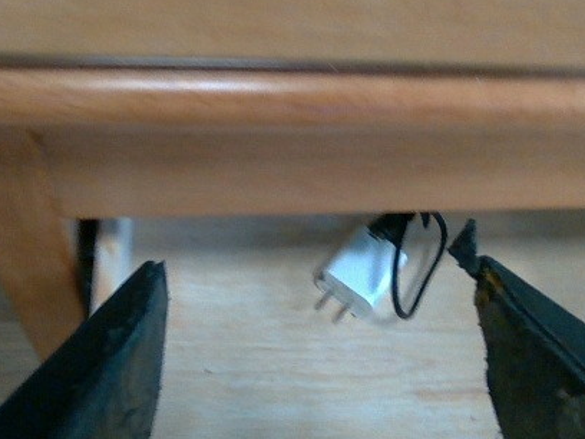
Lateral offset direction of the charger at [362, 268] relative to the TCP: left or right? Right.
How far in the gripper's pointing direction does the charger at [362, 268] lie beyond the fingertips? 20.1cm.
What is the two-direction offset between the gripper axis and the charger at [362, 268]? 5.7cm to the right and 16.1cm down.
